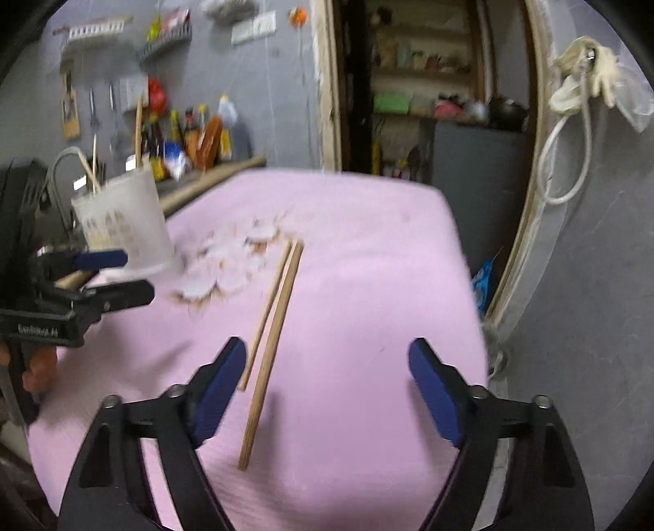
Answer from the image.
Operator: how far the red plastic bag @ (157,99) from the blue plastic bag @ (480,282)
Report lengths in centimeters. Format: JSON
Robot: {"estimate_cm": 161.1}
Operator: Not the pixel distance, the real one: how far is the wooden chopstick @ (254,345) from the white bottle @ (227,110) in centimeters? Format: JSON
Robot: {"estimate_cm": 80.3}
